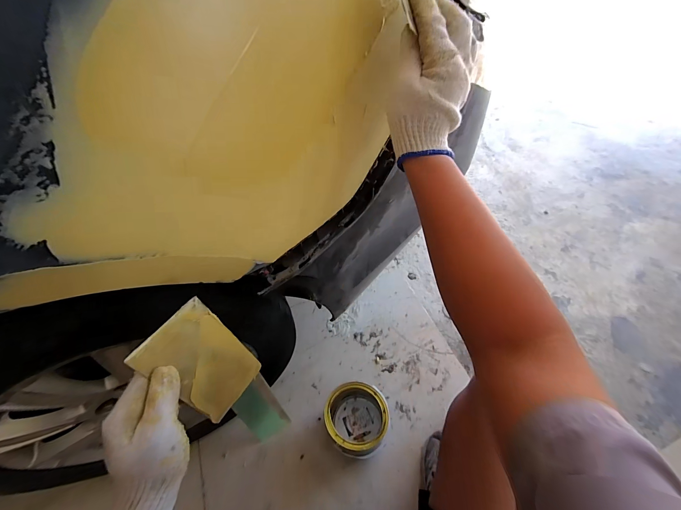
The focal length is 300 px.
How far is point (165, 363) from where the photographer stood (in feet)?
1.016

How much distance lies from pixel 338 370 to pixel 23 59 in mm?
914

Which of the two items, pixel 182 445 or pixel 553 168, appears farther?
pixel 553 168

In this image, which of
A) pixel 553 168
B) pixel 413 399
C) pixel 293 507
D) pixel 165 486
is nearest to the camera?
pixel 165 486

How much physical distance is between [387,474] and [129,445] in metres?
0.694

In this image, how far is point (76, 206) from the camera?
0.903 feet

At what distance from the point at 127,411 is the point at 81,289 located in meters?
0.134

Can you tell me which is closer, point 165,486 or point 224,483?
point 165,486

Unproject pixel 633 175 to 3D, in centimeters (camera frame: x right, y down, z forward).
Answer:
(139.4, -38.0, 142.1)

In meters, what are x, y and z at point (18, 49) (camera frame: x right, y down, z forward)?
(-0.234, -0.149, 0.217)

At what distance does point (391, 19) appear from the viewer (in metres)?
0.356

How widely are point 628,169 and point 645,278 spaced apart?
66.5cm

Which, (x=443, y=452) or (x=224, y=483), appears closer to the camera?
(x=443, y=452)

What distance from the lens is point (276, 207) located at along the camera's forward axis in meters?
0.413

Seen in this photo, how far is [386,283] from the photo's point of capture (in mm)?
1135

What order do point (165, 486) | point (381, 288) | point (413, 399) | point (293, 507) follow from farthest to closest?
point (381, 288)
point (413, 399)
point (293, 507)
point (165, 486)

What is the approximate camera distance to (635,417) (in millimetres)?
841

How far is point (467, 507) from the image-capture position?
16.25 inches

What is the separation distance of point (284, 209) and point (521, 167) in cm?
151.2

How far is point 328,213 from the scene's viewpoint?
0.468m

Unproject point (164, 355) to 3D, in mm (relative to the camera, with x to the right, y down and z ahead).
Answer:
(-181, 103, 307)

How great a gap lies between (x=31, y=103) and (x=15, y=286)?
16.8 cm

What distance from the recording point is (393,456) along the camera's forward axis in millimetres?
786
